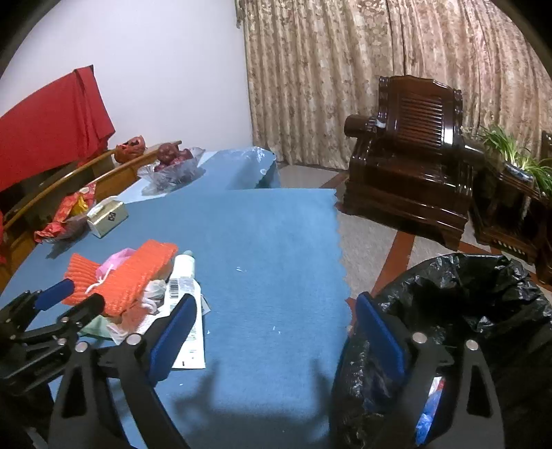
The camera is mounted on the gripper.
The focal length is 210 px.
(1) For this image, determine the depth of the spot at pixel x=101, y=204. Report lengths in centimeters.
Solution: Maybe 44.6 cm.
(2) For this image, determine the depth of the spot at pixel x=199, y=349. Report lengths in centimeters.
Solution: Maybe 19.2 cm.
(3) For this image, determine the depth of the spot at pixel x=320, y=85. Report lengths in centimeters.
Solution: Maybe 167.2 cm.
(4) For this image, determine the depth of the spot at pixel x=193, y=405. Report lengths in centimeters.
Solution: Maybe 14.6 cm.
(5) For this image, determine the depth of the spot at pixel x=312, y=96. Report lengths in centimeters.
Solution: Maybe 178.8 cm.
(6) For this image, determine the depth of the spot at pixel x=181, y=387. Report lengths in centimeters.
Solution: Maybe 16.2 cm.
